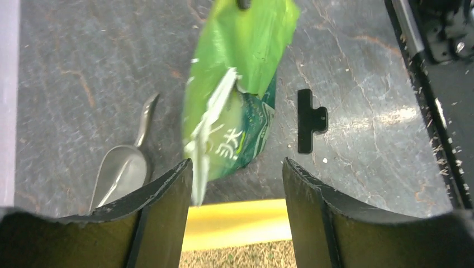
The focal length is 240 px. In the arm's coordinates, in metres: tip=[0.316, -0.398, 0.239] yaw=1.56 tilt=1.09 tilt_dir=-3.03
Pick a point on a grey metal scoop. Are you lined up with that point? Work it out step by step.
Grey metal scoop: pixel (124, 174)
Spot straight below the gripper: (271, 175)
Error right in the image ≈ -0.245 m
Error up in the image ≈ 0.001 m
Image right, in the arm's axes = (cos(yaw), sin(yaw)) = (cos(1.56), sin(1.56)) = (0.011, 1.000)
Image up, in the arm's axes = (-sin(yaw), cos(yaw)) = (-1.000, 0.011)
Move = error right × image right + error up × image up = -0.245 × (0.011, 1.000) + 0.001 × (-1.000, 0.011) = (-0.004, -0.245) m
Target = tip + move = (0.316, -0.398) + (-0.004, -0.245) = (0.312, -0.643) m
Length of the move = √((-0.004)² + (-0.245)²) = 0.245 m
Lined up (within 0.02 m)? 0.245 ≥ 0.02, so no
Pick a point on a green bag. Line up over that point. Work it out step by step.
Green bag: pixel (246, 36)
Spot straight below the gripper: (271, 175)
Error right in the image ≈ -0.003 m
Error up in the image ≈ 0.118 m
Image right, in the arm's axes = (cos(yaw), sin(yaw)) = (cos(1.56), sin(1.56)) = (0.011, 1.000)
Image up, in the arm's axes = (-sin(yaw), cos(yaw)) = (-1.000, 0.011)
Move = error right × image right + error up × image up = -0.003 × (0.011, 1.000) + 0.118 × (-1.000, 0.011) = (-0.118, -0.002) m
Target = tip + move = (0.316, -0.398) + (-0.118, -0.002) = (0.198, -0.400) m
Length of the move = √((-0.118)² + (-0.002)²) = 0.118 m
Already lined up (within 0.02 m)? 0.118 ≥ 0.02, so no
